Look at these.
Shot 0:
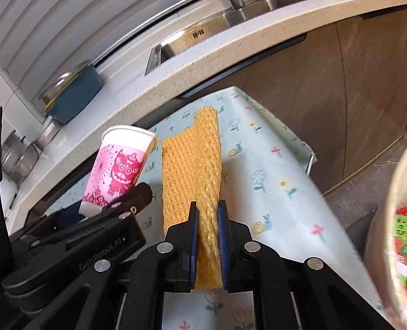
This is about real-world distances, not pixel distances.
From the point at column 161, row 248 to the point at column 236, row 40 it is 34.7 cm.
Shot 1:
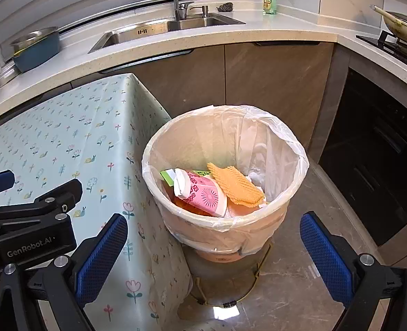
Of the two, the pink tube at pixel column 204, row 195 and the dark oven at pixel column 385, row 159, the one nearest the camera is the pink tube.
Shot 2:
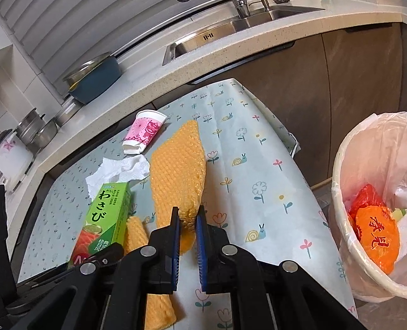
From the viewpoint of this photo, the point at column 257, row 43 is 37.8 cm away.
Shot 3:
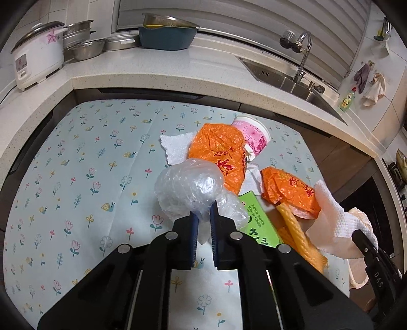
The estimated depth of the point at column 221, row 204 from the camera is 12.2 cm.
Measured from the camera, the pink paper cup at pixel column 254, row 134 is 28.3 cm away.
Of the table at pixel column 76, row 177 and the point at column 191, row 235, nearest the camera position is the point at column 191, row 235.
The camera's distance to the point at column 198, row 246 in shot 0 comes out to 10.5 cm.
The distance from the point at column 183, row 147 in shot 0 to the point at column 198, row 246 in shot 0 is 8.6 cm.
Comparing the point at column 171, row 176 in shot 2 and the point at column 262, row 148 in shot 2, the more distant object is the point at column 262, row 148 in shot 2.
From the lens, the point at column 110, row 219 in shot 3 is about 17.0 cm away.
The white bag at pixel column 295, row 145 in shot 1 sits 31.5 cm from the camera.
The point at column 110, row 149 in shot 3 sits 24.1 cm from the camera.
